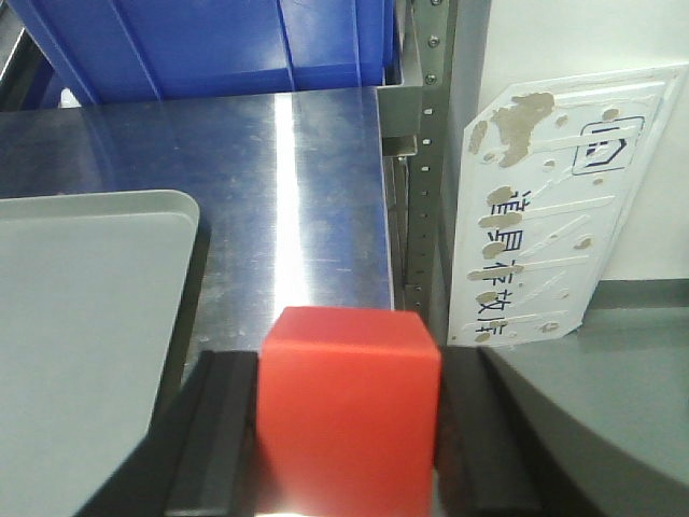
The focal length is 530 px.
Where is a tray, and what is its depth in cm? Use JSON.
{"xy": [94, 264], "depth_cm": 38.4}
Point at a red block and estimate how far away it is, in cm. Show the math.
Position in the image: (350, 376)
Edge pixels: (257, 409), (434, 416)
Size in pixels = sqrt((434 - 257)^2 + (416 - 409)^2) = 177 px
Real size ≈ 3.1 cm
Distance from the camera = focal length * real size / size in pixels = 530 * 3.1 / 177 = 9.3 cm
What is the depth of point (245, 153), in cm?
45.6
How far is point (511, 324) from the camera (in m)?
1.138
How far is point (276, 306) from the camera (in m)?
0.353
